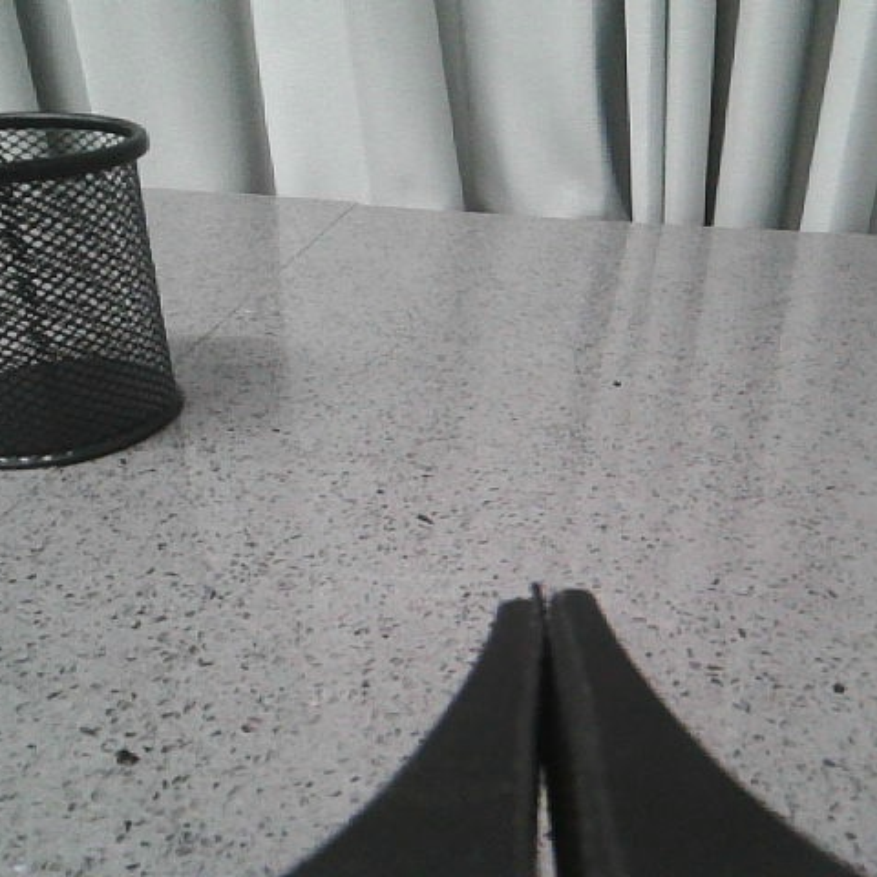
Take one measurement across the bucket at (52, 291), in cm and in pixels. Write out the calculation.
True size ≈ 12.3 cm
Edge pixels: (70, 116), (70, 463)
Apparent size = 463 - 116 = 347 px
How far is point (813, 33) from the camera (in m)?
0.56
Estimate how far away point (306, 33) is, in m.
0.56
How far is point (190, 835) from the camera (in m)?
0.17
